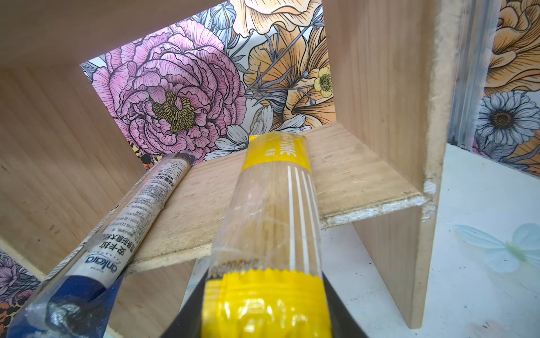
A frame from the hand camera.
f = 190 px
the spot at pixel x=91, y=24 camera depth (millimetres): 191
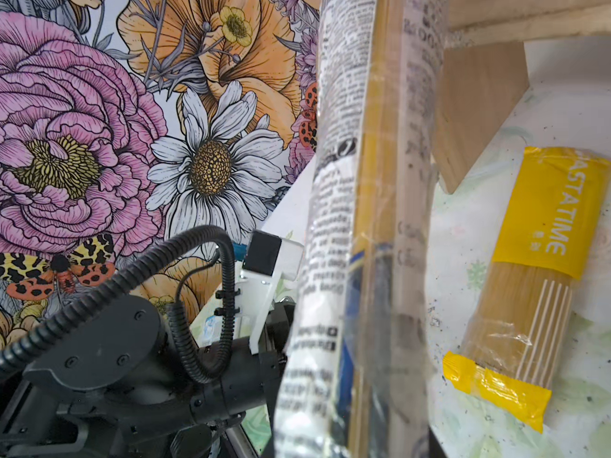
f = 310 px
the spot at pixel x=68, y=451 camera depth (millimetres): 215
